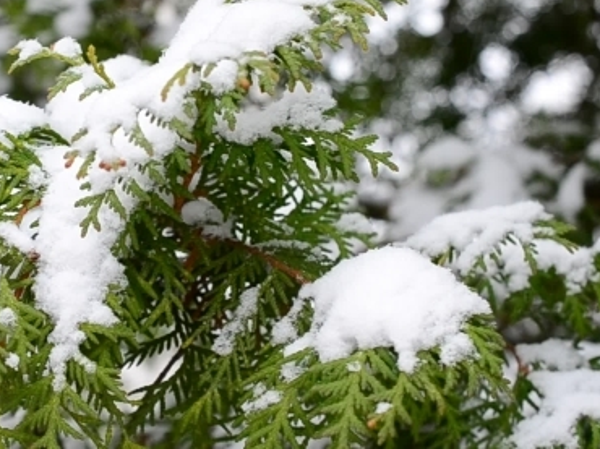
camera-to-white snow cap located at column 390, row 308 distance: 23.3 inches
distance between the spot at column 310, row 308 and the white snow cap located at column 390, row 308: 1.8 inches
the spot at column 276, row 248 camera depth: 26.3 inches
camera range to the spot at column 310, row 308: 24.6 inches
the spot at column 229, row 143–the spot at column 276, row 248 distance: 2.8 inches
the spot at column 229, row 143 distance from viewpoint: 24.6 inches
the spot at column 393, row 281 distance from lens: 23.8 inches
